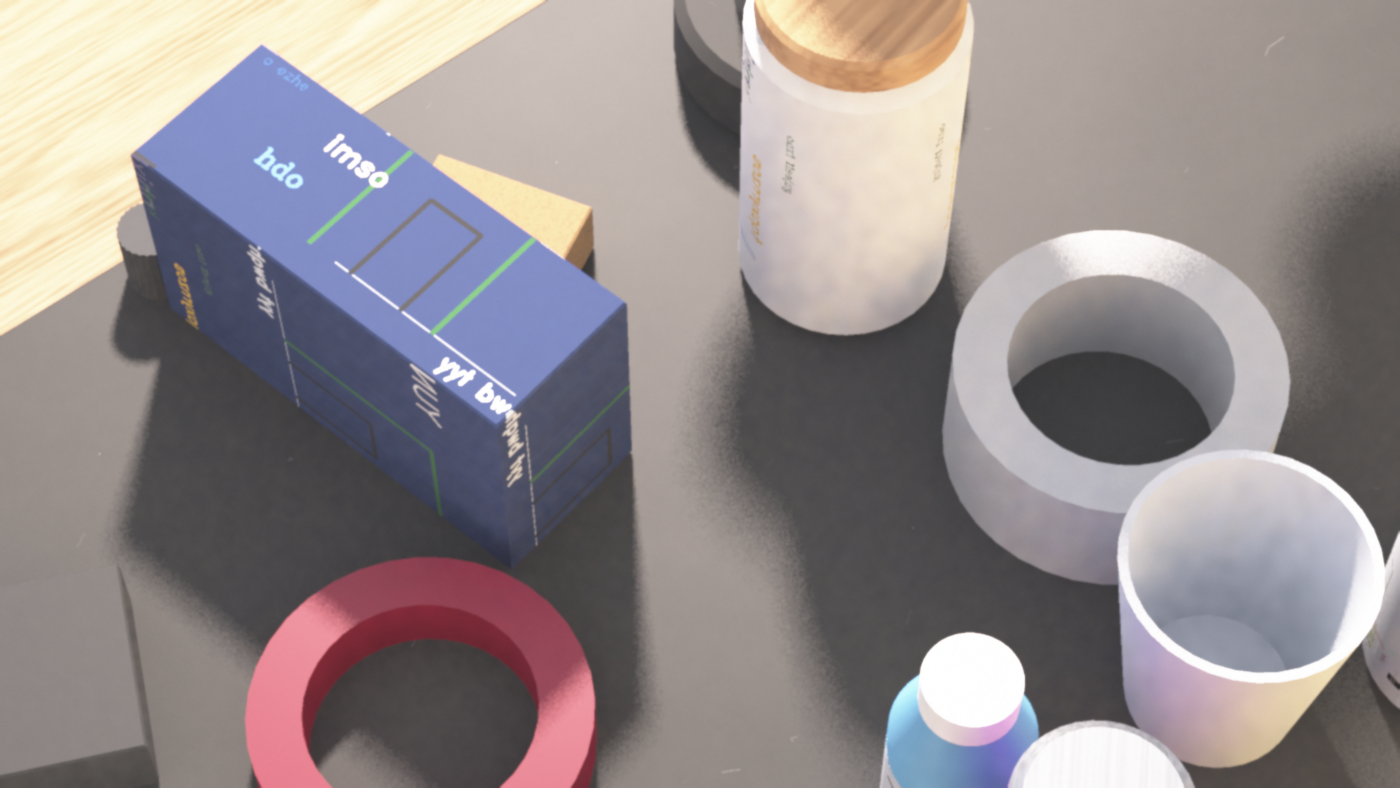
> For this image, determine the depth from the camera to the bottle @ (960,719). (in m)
0.858
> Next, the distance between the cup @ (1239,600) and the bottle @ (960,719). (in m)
0.169
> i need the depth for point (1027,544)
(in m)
1.004
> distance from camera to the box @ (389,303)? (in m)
0.958
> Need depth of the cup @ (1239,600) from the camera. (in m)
0.989
